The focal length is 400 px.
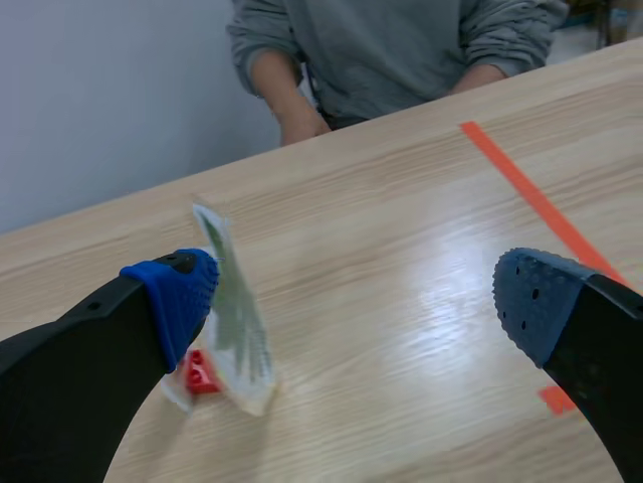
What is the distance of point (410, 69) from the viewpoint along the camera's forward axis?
643 mm

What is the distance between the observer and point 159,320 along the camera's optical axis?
0.303 ft

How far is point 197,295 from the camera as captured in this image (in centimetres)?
10.6

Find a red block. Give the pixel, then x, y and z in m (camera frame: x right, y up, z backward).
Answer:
(202, 375), at (-0.101, -0.104, -0.326)

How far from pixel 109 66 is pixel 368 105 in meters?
0.45

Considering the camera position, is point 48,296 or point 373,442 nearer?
point 373,442

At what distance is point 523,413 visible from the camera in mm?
286

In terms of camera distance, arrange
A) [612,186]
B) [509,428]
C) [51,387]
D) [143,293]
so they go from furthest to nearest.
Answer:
1. [612,186]
2. [509,428]
3. [143,293]
4. [51,387]

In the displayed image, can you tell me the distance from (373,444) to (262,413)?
9.0cm

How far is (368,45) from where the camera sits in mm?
610

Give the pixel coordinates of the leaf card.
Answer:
(233,322)

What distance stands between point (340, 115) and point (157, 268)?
2.191 feet

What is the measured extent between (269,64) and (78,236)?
0.39 m

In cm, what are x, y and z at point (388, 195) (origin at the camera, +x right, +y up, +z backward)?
(6.8, 5.8, -42.9)

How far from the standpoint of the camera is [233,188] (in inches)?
18.60

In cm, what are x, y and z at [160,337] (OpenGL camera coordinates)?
(-4.0, -2.1, -9.5)

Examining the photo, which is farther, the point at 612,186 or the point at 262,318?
the point at 612,186

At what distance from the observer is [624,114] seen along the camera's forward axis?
0.45m

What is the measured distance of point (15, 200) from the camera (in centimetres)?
66.7
